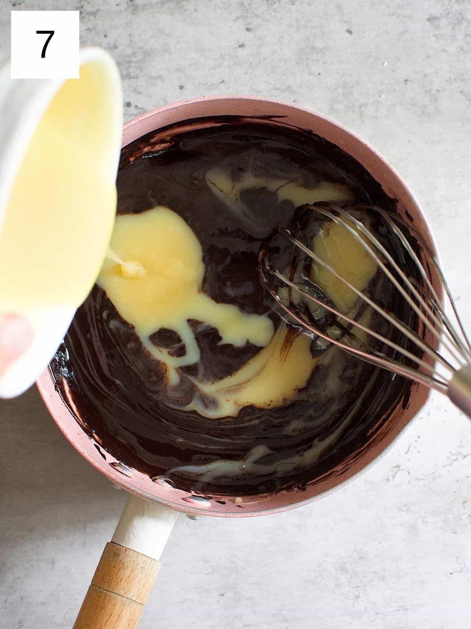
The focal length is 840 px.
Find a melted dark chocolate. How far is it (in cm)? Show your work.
Location: (229, 278)
Endpoints: (201, 489), (237, 122)
Size in pixels = √((237 - 201)² + (489 - 122)²) = 369 px
True size ≈ 15.5 cm
Depth = focal length × true size / size in pixels = 840 × 15.5 / 369 = 35.3 cm
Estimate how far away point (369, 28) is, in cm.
36.0
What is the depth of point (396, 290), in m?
0.352
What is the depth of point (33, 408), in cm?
35.8
